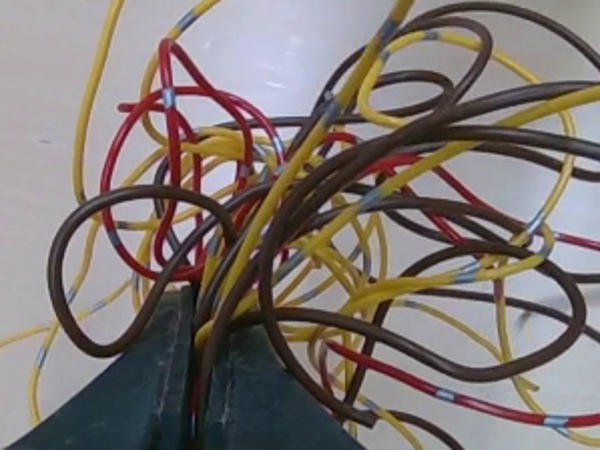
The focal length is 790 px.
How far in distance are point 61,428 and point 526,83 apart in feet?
0.737

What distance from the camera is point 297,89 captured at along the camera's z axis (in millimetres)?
267

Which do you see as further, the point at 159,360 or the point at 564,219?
the point at 564,219

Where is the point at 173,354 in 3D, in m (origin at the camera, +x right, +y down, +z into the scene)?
(-0.018, 0.018, 0.107)

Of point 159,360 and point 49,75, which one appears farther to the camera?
point 49,75

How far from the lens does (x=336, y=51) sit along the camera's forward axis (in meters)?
0.270

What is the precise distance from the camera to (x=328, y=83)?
26.7cm

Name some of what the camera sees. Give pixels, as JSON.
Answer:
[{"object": "cables", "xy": [398, 213]}]

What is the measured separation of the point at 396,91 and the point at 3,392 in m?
0.162

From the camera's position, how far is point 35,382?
0.808ft

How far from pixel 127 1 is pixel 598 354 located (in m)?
0.196

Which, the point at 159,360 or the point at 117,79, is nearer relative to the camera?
the point at 159,360

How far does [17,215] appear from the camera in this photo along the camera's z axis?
0.256 m

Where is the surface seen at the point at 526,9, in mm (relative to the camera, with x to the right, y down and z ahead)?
(78, -74, 276)

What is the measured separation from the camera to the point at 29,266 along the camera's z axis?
25.3 centimetres

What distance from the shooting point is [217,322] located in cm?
11.8

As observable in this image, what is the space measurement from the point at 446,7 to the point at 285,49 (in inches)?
2.22

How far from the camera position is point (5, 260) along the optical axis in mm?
253
